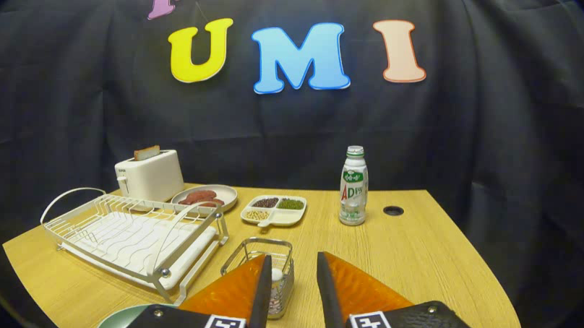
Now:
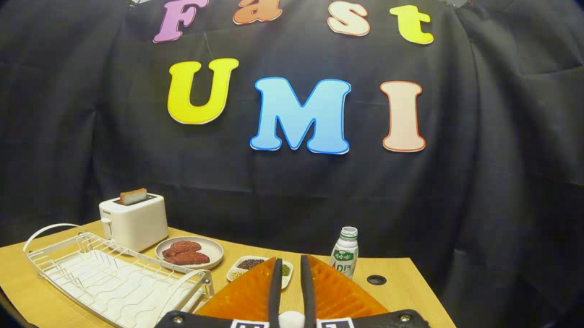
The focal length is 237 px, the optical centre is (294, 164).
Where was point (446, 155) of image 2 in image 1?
[449, 85]
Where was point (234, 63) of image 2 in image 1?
[228, 21]
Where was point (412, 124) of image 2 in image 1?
[409, 57]
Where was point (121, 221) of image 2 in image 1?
[135, 176]
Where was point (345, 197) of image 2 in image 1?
[353, 130]
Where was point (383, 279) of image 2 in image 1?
[400, 210]
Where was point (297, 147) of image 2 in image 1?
[299, 86]
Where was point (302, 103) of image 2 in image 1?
[299, 47]
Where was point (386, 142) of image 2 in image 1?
[386, 74]
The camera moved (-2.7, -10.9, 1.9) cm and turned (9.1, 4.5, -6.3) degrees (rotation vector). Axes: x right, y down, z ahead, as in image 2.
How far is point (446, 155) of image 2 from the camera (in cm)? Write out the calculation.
In image 1: (449, 85)
Lens distortion: too large to triangulate
Depth ≈ 74.4 cm
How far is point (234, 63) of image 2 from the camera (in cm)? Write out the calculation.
In image 1: (228, 21)
Lens distortion: too large to triangulate
Depth ≈ 79.5 cm
